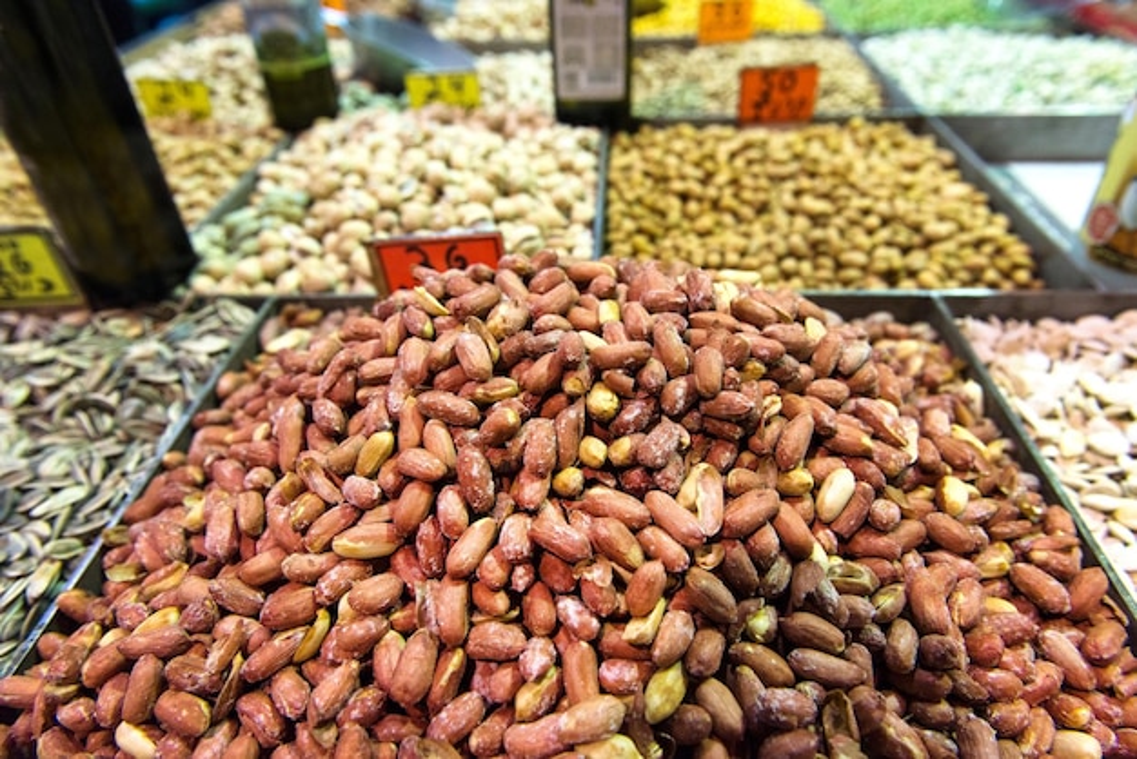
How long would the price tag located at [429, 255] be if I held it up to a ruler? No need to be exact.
3 in.

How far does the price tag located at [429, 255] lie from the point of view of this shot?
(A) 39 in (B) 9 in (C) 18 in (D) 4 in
C

